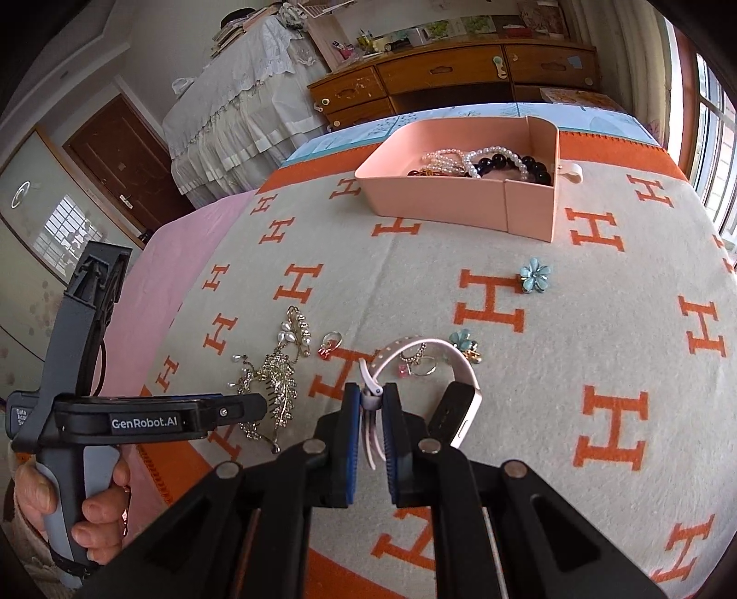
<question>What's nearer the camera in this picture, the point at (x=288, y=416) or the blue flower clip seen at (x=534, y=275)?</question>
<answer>blue flower clip seen at (x=534, y=275)</answer>
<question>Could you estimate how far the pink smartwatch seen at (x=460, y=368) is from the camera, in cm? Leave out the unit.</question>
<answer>14.4</answer>
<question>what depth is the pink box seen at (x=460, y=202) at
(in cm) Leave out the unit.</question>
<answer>19.2</answer>
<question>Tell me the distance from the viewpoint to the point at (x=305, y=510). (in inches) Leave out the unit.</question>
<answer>2.0</answer>
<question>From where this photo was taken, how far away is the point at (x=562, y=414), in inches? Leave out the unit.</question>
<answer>4.6</answer>
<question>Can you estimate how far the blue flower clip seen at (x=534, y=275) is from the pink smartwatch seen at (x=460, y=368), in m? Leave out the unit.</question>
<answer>0.076</answer>
